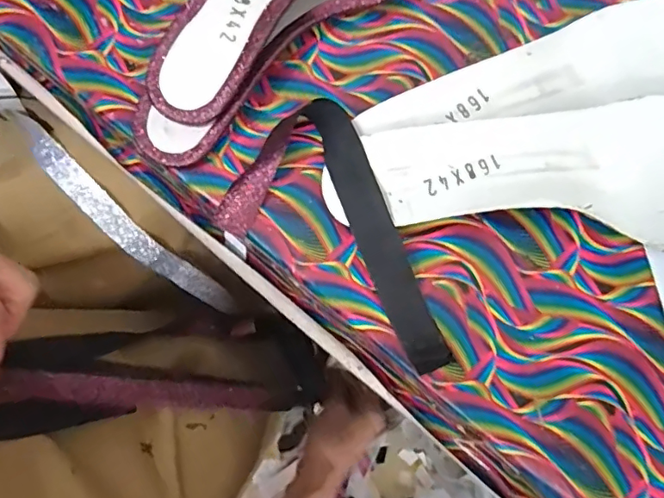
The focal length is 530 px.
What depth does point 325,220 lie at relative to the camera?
0.318 meters

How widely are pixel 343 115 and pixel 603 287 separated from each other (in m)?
0.179

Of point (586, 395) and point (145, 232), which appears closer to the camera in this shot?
point (586, 395)

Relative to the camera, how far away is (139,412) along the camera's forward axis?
42.5 cm

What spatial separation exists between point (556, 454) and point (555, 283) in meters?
0.093

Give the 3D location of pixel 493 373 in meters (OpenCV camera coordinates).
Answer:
(0.089, 0.068, 0.299)

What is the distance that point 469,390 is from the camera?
0.971 ft

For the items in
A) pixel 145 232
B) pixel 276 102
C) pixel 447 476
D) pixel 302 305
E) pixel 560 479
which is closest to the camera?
pixel 560 479

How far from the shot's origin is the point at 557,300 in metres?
0.310

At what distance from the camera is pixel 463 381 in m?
0.296

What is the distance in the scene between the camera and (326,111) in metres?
0.304

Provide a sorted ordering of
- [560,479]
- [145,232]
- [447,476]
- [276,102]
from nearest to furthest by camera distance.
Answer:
[560,479] < [276,102] < [145,232] < [447,476]

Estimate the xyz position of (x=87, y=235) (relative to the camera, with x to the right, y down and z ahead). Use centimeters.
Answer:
(-18.5, -1.0, 39.5)

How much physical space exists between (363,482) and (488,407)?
68.4cm

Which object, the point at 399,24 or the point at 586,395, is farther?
the point at 399,24

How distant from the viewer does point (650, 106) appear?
0.969ft

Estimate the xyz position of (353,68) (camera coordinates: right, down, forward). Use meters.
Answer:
(0.013, -0.114, 0.334)

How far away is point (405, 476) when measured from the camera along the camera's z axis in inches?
37.16

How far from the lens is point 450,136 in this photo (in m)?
0.298

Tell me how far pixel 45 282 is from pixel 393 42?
1.000 ft

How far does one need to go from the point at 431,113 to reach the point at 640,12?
13.4 centimetres

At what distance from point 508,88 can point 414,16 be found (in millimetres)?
82

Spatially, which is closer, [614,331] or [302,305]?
[614,331]
